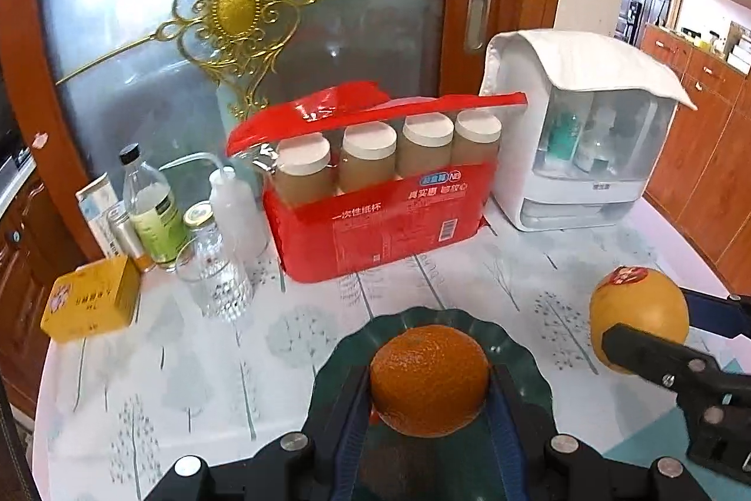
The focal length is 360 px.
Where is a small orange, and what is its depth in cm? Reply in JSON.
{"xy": [429, 381], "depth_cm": 10.4}
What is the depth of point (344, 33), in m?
0.417
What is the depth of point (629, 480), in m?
0.065
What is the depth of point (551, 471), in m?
0.071
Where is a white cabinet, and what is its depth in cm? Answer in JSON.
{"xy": [579, 150], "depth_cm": 46.2}
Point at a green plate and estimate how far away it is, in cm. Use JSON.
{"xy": [332, 374], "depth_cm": 35.4}
